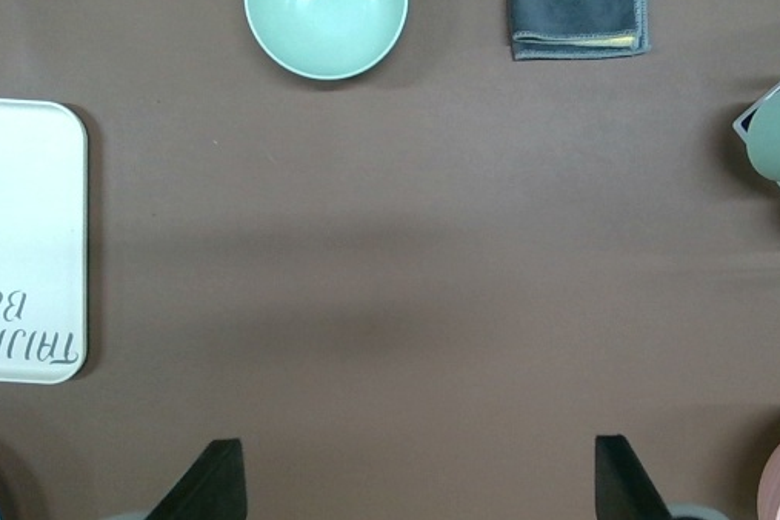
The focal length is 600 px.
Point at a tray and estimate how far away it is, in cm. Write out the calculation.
Position in the image: (23, 145)
Edge pixels: (26, 100), (26, 382)
Span in the image = 382 - 100 = 282 px
Real span ≈ 26.6 cm
Depth = focal length * real span / span in the image = 600 * 26.6 / 282 = 56.6 cm
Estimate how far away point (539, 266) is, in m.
0.561
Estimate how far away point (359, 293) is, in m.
0.564
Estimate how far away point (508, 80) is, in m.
0.545
